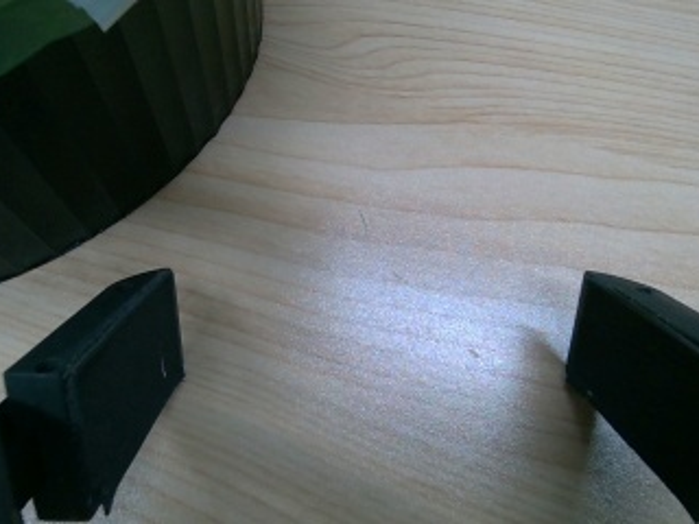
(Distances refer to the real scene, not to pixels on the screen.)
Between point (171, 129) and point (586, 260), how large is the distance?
104 millimetres

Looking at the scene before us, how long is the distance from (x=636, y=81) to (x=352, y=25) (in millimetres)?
90

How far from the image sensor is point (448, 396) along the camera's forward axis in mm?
99

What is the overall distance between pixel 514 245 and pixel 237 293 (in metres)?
0.07

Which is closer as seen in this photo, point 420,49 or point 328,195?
point 328,195

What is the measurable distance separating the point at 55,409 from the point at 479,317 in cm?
8.3

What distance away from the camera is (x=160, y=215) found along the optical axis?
11.7 centimetres

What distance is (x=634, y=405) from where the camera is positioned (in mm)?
75

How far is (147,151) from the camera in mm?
108

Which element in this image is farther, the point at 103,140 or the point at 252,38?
the point at 252,38

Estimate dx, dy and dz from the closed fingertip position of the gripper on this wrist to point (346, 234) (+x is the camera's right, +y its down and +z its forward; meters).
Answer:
(-0.006, -0.013, 0.004)

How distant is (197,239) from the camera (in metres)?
0.11

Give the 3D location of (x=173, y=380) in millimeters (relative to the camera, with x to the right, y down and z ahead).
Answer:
(-35, 23, 92)

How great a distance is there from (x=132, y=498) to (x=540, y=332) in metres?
0.09

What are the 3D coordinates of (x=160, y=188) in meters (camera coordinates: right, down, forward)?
(-0.049, -0.019, 0.120)

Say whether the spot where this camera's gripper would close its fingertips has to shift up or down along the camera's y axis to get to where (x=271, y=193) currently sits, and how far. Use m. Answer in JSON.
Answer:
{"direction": "up", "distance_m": 0.024}

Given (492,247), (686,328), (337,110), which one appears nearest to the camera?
(686,328)

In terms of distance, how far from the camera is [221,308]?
0.347ft

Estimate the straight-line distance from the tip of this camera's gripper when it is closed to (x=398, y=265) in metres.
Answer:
0.009

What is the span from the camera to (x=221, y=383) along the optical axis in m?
0.10

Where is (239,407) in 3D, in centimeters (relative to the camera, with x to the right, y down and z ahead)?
(-2.2, 3.0, 9.6)

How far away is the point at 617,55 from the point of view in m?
0.15

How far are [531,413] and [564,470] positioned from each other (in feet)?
0.04

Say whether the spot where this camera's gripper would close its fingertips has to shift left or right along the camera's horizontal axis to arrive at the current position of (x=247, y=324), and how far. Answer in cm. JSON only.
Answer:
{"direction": "left", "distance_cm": 2.7}

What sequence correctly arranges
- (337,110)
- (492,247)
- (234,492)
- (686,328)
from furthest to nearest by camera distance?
(337,110), (492,247), (234,492), (686,328)

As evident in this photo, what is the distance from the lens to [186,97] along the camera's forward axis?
0.362 ft
